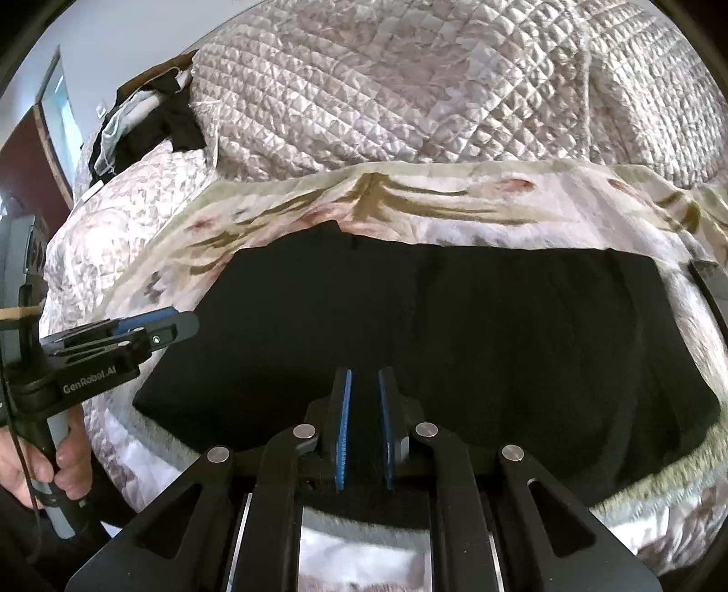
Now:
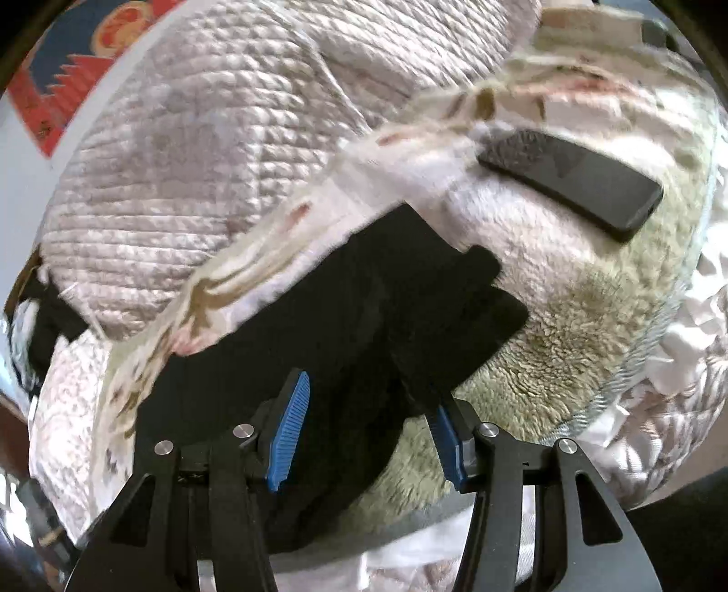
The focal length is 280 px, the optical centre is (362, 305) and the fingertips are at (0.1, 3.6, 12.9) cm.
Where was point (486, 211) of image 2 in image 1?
[693, 311]
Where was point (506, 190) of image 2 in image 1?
[703, 304]
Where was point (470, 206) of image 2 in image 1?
[684, 298]
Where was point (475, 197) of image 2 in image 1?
[687, 294]
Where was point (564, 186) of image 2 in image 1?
out of view
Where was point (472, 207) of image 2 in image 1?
[686, 300]
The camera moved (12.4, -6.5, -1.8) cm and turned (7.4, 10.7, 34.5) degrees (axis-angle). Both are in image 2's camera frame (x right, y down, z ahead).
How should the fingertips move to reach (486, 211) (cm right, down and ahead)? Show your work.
Same point in image 1: (693, 311)
Lens distortion: too large to triangulate
Depth by eye: about 17.7 cm
Right of the camera: about 8.8 cm
Down from the camera: about -6.7 cm
Offset = (right, down, depth) - fingertips = (8.8, -6.7, 17.7) - (0.1, 3.6, 12.9) = (8.7, -10.3, 4.8) cm
Would the fingertips close on that exact spot? no
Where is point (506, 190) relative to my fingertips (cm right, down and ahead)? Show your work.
Same point in image 1: (703, 304)
Lens distortion: too large to triangulate
Depth by eye: about 17.9 cm
Right of the camera: about 10.9 cm
Down from the camera: about -8.7 cm
Offset = (right, down, depth) - fingertips = (10.9, -8.7, 17.9) - (0.1, 3.6, 12.9) = (10.8, -12.3, 5.0) cm
Would the fingertips close on that exact spot? no
